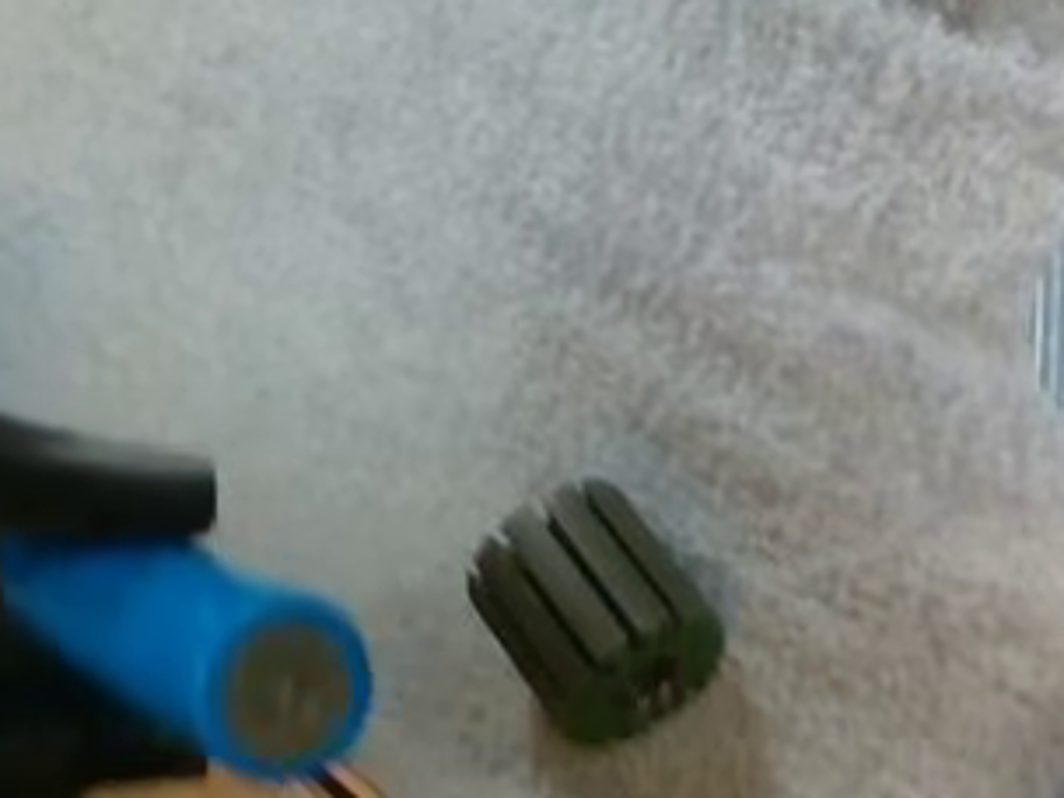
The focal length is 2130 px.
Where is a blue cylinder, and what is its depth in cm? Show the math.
Position in the image: (239, 663)
Endpoints: (146, 714), (210, 559)
Span in pixels = √((210 - 146)² + (714 - 559)²) = 168 px
Real span ≈ 1.7 cm
Distance = focal length · real span / span in pixels = 2130 · 1.7 / 168 = 21.6 cm
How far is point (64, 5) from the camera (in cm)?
62.7
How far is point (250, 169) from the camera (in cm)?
56.7
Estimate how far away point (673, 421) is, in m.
0.468
